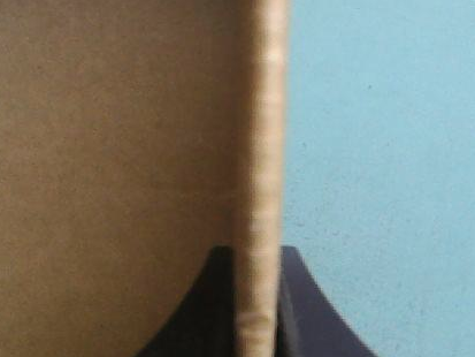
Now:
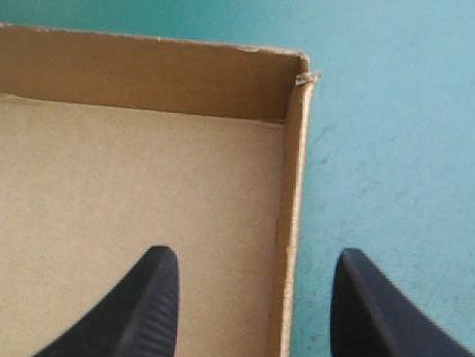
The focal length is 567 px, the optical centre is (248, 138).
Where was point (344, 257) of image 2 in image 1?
on the gripper
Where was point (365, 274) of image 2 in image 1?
on the gripper
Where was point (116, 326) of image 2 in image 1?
on the gripper
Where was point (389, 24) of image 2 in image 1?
hidden
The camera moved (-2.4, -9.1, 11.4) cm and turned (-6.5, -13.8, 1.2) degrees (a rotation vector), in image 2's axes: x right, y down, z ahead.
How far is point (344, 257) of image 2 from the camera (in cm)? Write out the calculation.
In image 1: it moves with the camera, so can't triangulate
Depth by eye ≈ 11.5 cm
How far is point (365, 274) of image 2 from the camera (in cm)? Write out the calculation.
In image 1: it moves with the camera, so can't triangulate
Depth by eye ≈ 10.6 cm
